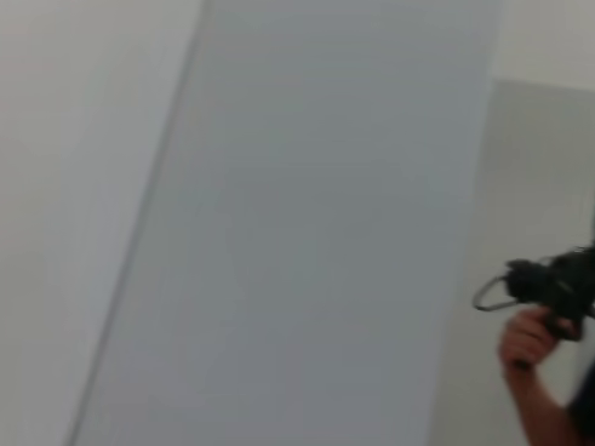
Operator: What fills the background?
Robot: Plain pale grey and white surfaces
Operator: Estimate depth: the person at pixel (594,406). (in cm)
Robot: approximately 111.4 centimetres
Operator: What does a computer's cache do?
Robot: It keeps frequently used data close at hand so it can be accessed faster.
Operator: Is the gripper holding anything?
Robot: No gripper can be clearly seen in the photo, so there's no sign of it holding anything.
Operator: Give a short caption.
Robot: Blurry hand holding a black device by pale panels
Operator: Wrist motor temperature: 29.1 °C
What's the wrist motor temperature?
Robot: 29.1 °C
